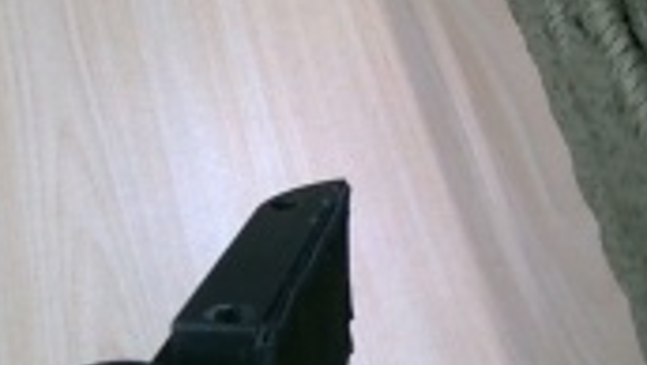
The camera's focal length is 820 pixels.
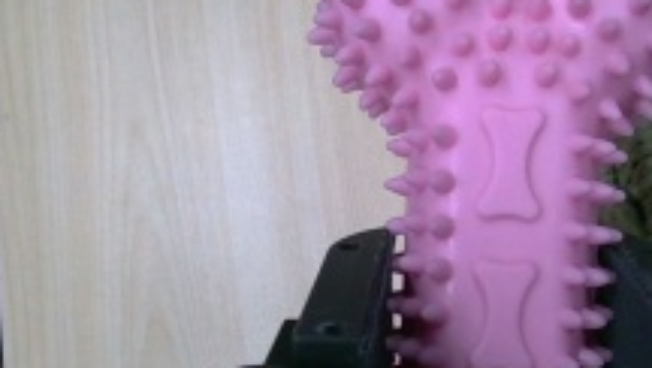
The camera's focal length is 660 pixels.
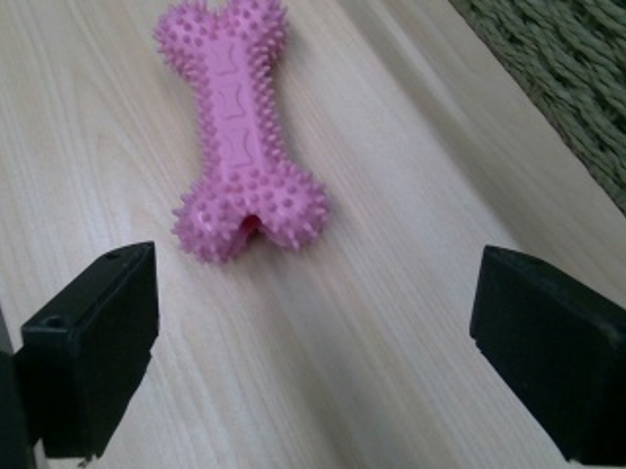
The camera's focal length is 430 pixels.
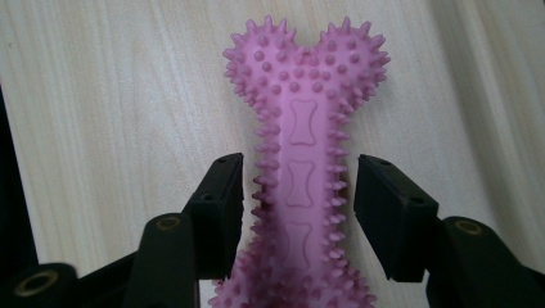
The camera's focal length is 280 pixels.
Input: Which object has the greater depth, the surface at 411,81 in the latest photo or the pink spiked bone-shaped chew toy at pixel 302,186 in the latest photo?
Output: The surface at 411,81 in the latest photo
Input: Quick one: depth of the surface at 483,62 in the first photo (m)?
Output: 0.279 metres
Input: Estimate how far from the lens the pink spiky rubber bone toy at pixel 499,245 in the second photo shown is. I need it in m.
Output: 0.071 metres
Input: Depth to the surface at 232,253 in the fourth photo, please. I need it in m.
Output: 0.079 metres
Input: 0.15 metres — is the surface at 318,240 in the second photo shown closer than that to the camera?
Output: Nope
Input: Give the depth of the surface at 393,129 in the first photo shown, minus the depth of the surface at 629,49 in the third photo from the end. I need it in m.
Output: 0.215 metres
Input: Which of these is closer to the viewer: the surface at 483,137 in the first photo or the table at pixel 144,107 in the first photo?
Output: The surface at 483,137 in the first photo
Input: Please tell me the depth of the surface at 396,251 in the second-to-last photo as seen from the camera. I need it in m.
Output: 0.172 metres
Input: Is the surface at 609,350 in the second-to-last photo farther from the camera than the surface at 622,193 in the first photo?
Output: Nope
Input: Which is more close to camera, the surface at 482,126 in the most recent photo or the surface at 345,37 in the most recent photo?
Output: The surface at 345,37 in the most recent photo
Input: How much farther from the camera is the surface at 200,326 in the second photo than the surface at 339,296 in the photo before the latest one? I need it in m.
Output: 0.109 metres
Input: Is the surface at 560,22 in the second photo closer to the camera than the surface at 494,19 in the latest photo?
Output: Yep
